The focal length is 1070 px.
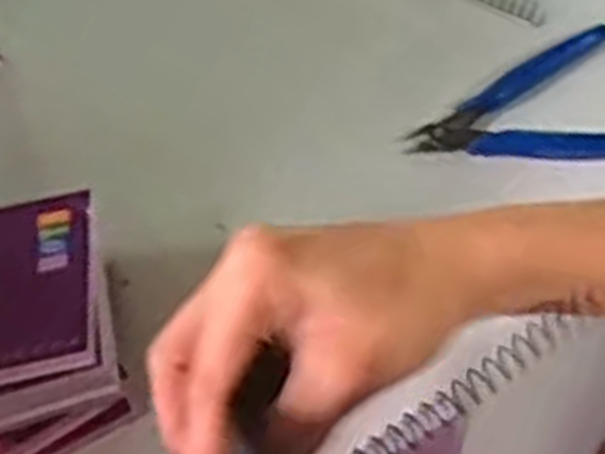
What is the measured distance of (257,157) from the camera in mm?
539

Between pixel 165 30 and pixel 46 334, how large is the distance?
8.35 inches

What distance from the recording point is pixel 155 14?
606 millimetres

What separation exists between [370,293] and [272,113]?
22.7 cm

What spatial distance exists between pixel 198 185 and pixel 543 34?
0.191 metres

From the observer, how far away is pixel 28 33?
61.2 centimetres

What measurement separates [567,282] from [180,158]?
0.242m

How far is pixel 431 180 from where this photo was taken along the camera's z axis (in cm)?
51.3

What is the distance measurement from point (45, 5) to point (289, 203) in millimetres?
199

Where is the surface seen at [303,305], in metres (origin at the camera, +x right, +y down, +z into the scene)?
(0.001, 0.024, 0.345)

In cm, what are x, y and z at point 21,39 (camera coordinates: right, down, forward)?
(-14.6, -10.1, 60.9)

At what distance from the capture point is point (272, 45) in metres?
0.581

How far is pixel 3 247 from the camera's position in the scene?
482 millimetres

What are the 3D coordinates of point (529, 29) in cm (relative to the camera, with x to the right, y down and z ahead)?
(11.9, -10.4, 55.3)

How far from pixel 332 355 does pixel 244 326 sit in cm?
2.8

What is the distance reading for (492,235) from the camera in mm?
357

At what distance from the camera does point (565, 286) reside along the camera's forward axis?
0.364m

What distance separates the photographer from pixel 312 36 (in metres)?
0.579
